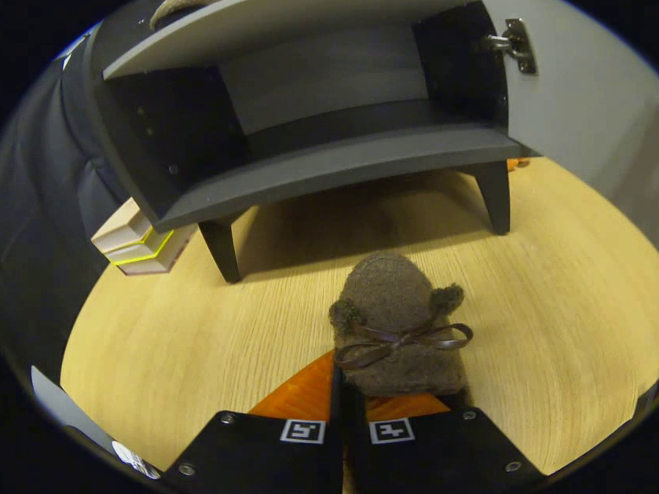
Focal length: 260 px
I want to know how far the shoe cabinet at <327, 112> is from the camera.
38.8 cm
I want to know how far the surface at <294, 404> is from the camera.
8.8 cm
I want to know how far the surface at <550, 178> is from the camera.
24.4 cm
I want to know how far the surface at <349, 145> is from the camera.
22.3 cm
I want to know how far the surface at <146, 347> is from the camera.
24.3 cm
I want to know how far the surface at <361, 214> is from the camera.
28.7 cm
